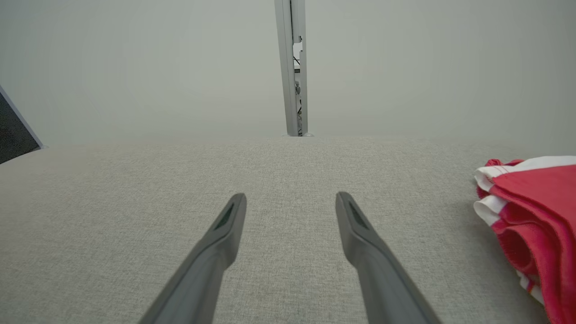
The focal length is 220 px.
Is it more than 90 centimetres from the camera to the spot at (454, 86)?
no
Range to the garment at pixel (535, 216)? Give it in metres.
0.136 metres
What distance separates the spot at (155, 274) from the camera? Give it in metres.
0.182 metres
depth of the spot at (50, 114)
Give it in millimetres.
700 millimetres
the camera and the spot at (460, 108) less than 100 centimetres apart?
yes
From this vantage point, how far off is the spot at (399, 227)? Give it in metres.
0.205 metres
